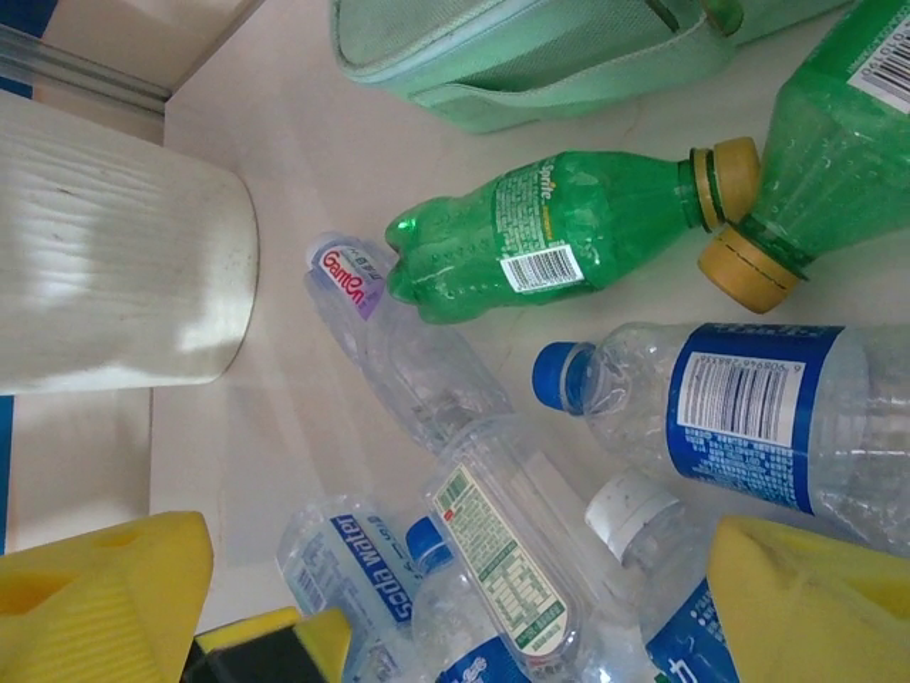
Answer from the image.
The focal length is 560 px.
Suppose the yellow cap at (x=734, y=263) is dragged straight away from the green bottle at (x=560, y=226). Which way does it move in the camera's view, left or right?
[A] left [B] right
[B]
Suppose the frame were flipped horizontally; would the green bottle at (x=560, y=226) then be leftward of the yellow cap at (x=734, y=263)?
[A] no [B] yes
[A]
